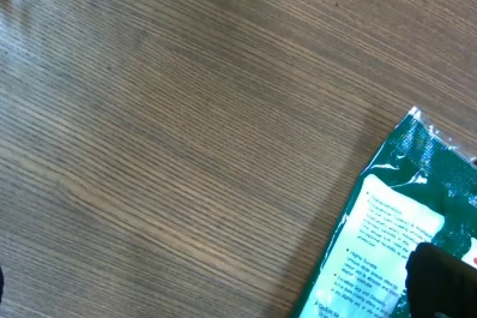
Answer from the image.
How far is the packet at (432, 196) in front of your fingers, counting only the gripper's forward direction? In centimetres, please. 11.4
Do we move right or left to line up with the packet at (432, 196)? right
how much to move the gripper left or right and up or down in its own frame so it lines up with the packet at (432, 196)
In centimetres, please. 13.2 right and 6.0 down
